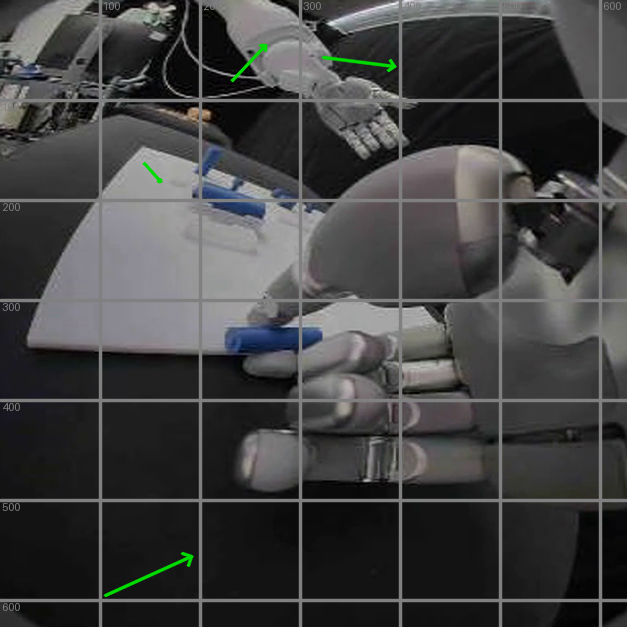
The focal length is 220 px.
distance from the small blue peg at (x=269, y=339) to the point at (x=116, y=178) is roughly 22.5 centimetres
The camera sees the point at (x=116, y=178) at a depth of 17.5 centimetres.
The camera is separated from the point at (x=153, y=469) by 6.3 centimetres.
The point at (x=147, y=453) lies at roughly 6.6 centimetres from the camera.
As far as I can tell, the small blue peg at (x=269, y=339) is 12.6 centimetres from the camera.
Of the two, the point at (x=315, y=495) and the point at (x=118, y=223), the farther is the point at (x=118, y=223).
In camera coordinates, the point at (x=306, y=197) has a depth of 57.4 centimetres.
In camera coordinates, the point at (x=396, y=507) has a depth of 9.5 centimetres.
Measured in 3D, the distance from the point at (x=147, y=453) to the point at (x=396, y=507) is 11.5 centimetres.
